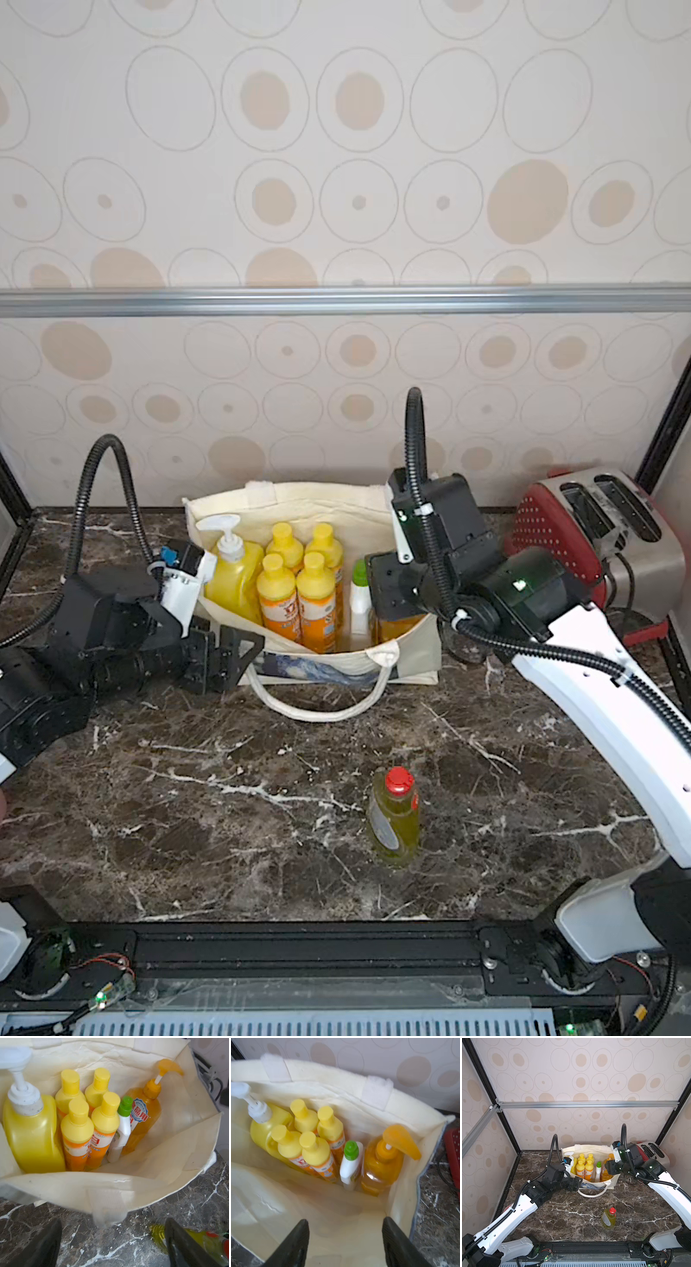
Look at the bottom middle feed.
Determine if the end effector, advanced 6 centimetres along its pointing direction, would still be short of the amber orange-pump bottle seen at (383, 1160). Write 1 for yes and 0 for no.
1
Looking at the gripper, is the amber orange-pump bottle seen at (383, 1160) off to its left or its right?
right
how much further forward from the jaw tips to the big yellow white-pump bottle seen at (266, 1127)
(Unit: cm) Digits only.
17.6
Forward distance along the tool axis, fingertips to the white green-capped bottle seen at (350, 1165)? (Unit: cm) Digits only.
16.6
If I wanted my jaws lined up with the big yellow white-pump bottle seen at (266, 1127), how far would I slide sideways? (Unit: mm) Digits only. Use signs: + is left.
155
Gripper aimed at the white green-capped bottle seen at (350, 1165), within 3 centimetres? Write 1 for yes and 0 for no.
0
